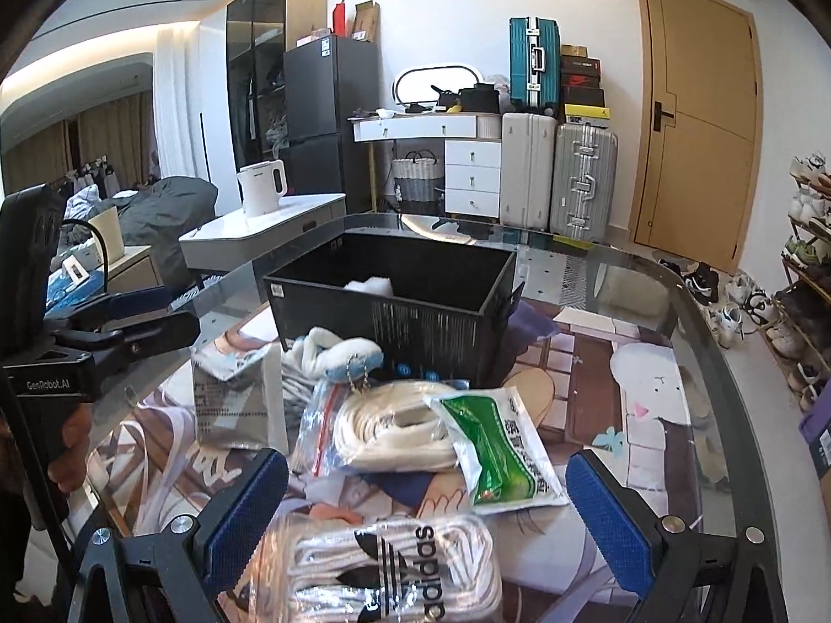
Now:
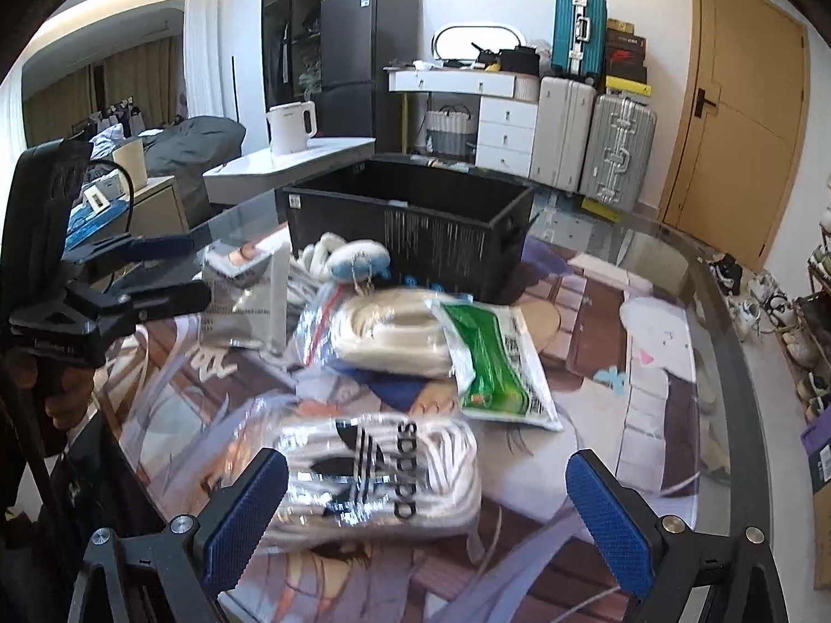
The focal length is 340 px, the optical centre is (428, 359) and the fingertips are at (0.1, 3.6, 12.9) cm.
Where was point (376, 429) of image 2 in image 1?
[394, 535]
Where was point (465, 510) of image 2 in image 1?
[489, 601]
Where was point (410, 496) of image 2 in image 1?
[437, 597]
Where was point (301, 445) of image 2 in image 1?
[323, 557]
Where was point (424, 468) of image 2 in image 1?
[446, 568]
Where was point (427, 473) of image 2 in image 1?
[449, 572]
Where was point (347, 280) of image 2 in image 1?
[343, 381]
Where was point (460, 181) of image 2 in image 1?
[441, 251]
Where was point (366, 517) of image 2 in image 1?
[397, 619]
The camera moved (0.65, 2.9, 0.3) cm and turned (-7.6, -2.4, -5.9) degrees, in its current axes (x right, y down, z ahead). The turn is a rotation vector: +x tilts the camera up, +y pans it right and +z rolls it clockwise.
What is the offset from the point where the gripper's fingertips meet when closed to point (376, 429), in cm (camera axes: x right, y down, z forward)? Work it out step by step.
Same point in image 1: (394, 535)
Lens distortion: too large to triangulate
Depth ≈ 14.6 cm
Right of the camera = (x − centre x) × depth ÷ focal length = (376 − 428) × 14.6 ÷ 340 = -2.2 cm
Down from the camera = (y − centre y) × depth ÷ focal length = (429 − 359) × 14.6 ÷ 340 = 3.0 cm
From the fingertips = (right, down, depth) − fingertips = (-2.2, 3.0, 14.6) − (0.1, 3.6, 12.9) = (-2.3, -0.6, 1.7) cm
Would the fingertips close on that exact spot? no
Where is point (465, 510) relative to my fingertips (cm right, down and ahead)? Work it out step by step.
Same point in image 1: (489, 601)
Lens distortion: too large to triangulate
Depth ≈ 12.1 cm
Right of the camera ≈ 1.4 cm
Down from the camera ≈ 5.8 cm
From the fingertips = (right, down, depth) − fingertips = (1.4, 5.8, 12.1) − (0.1, 3.6, 12.9) = (1.3, 2.2, -0.8) cm
Would the fingertips close on that exact spot? no
